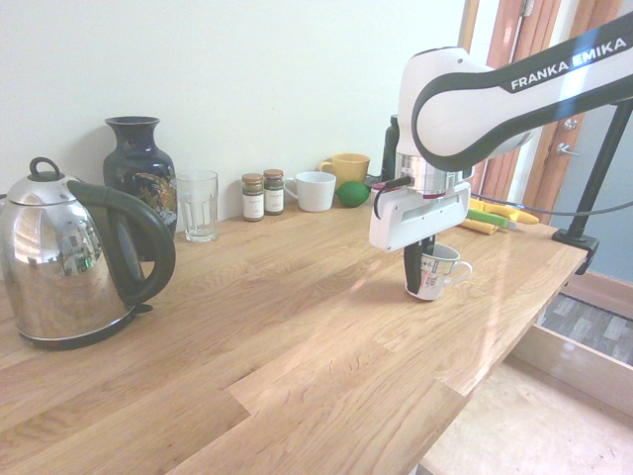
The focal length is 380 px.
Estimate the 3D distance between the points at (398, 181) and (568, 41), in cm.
24.2
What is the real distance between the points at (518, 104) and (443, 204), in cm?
24.8
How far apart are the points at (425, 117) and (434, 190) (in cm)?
16.4
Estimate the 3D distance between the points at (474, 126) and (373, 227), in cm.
20.0
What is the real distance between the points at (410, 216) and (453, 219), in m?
0.11
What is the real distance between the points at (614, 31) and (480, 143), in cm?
12.6
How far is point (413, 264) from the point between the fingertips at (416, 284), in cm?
4.7
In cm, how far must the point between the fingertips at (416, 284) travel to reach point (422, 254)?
6.0
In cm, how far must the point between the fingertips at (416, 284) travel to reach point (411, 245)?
8.0
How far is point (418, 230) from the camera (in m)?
0.56
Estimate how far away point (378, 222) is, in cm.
52.3
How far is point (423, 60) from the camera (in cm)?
47.9
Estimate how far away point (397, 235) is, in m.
0.53
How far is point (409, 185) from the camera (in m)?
0.53
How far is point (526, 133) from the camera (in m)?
0.44
